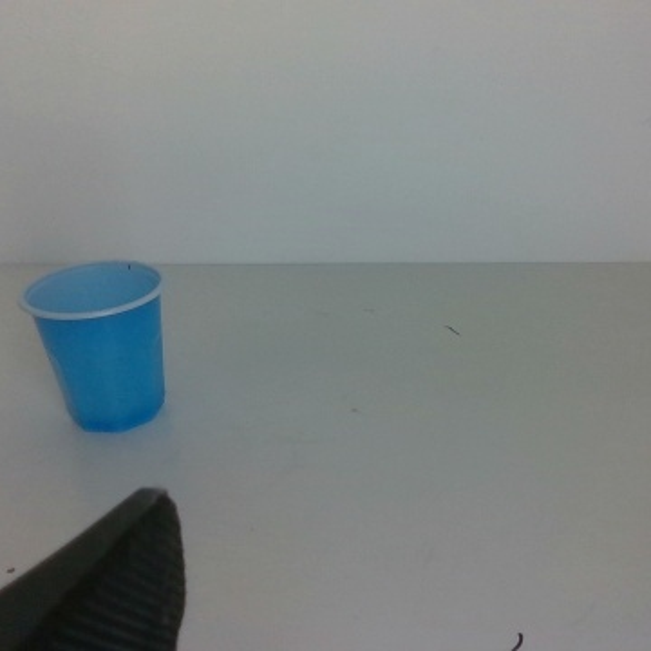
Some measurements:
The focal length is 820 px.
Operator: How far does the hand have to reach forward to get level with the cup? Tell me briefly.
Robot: The cup is 0.278 metres ahead.
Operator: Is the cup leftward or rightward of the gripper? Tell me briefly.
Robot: The answer is left.
